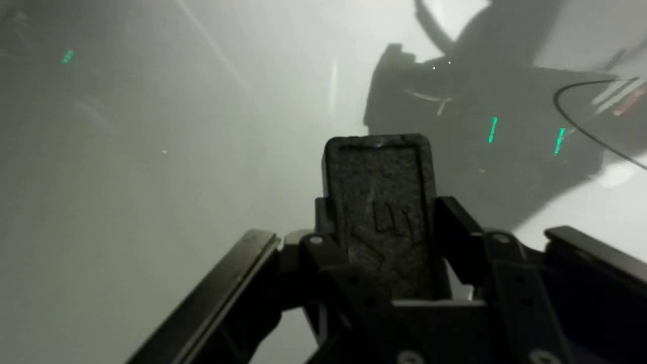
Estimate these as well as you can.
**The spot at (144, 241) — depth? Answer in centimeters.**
46.4 centimeters

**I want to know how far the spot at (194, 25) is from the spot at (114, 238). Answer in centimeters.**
28.8 centimeters

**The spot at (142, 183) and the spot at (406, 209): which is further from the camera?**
The spot at (142, 183)

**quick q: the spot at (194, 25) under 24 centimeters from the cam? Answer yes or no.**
No

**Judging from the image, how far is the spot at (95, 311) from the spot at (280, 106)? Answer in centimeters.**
34.9 centimeters

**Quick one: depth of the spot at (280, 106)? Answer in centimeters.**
44.8 centimeters

